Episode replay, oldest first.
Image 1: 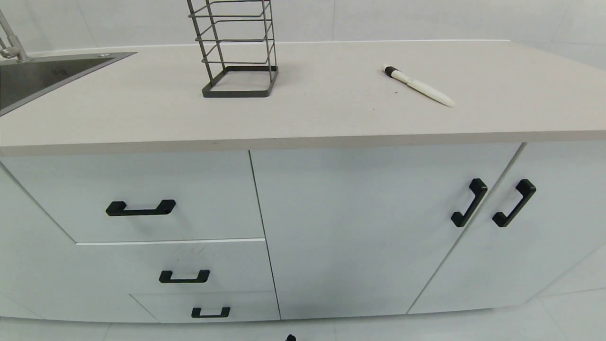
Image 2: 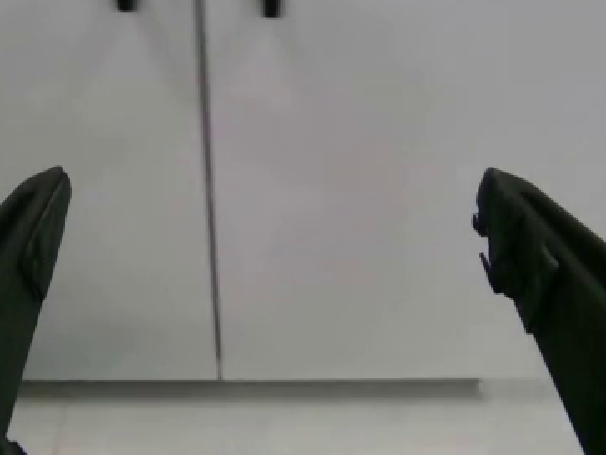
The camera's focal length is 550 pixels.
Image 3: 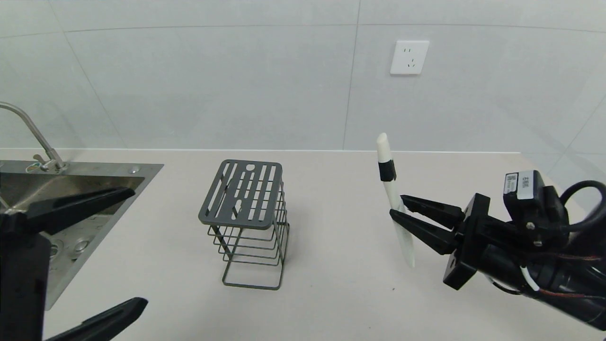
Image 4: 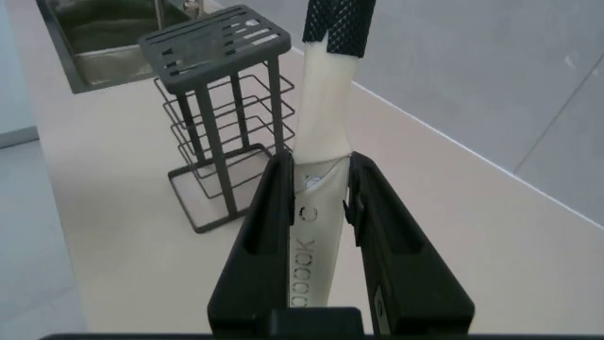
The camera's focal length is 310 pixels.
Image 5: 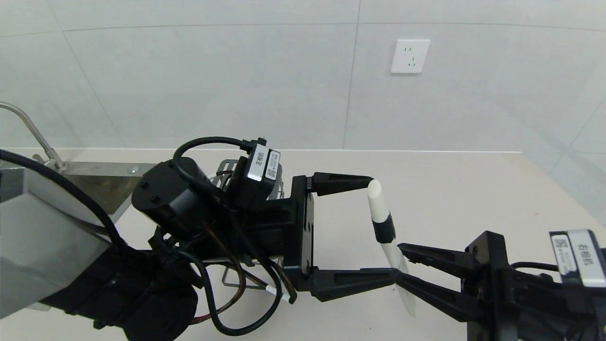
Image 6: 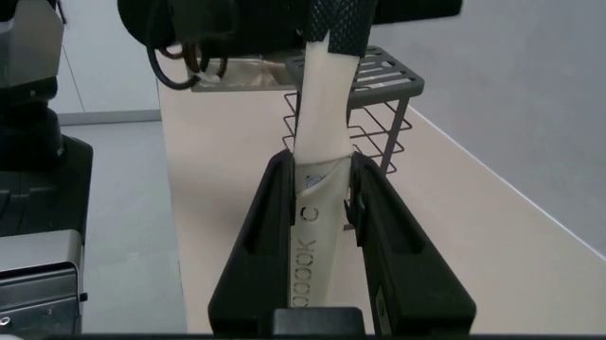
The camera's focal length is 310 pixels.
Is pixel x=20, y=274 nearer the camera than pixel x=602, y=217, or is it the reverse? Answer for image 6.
Pixel x=20, y=274
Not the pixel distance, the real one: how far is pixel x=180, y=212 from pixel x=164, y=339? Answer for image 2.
7.7in
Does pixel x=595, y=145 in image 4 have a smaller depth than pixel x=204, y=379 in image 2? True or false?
True
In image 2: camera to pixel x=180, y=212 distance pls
16.8in
